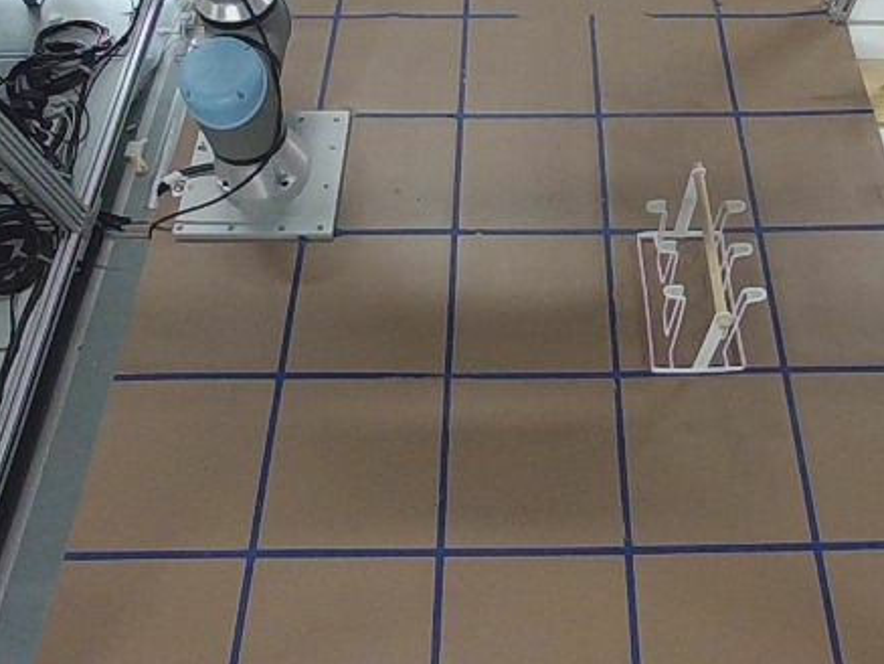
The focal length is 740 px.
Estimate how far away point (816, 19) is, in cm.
140.0
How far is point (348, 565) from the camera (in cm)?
93.8
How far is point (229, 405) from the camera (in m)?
1.039
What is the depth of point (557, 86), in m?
1.331
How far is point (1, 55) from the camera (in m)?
2.281
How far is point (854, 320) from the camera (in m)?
1.096
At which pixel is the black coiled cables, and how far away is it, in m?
(3, 256), 1.995 m
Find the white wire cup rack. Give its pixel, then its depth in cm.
(694, 306), 111.0 cm
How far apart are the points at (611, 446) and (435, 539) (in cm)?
26.2
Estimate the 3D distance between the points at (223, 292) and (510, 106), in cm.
56.7
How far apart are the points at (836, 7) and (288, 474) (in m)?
1.235
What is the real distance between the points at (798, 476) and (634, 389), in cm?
24.2
